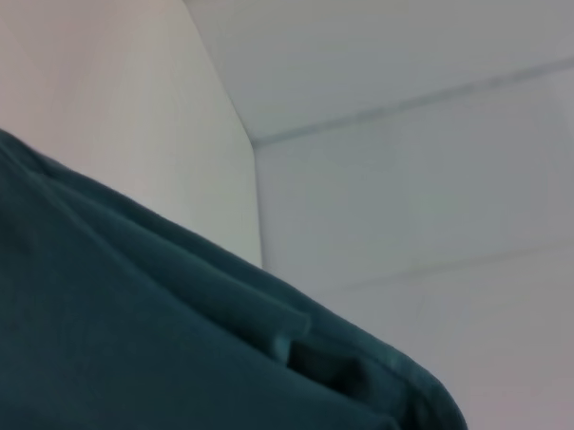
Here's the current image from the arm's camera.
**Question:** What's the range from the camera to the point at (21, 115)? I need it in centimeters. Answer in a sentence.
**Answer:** Along the camera's viewing axis, the point at (21, 115) is 43.6 centimeters out.

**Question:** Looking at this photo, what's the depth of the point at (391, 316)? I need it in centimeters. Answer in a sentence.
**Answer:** The distance between the lens and the point at (391, 316) is 93.7 centimeters.

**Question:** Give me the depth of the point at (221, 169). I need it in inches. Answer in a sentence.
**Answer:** The camera sees the point at (221, 169) at a depth of 37.8 inches.

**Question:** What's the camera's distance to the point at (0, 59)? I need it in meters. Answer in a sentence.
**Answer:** From the lens, the point at (0, 59) is about 0.426 meters away.

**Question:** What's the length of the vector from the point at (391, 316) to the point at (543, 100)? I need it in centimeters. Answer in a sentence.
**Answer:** The point at (543, 100) lies at a distance from the point at (391, 316) of about 47.3 centimeters.

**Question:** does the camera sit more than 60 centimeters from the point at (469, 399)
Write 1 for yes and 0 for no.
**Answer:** 1

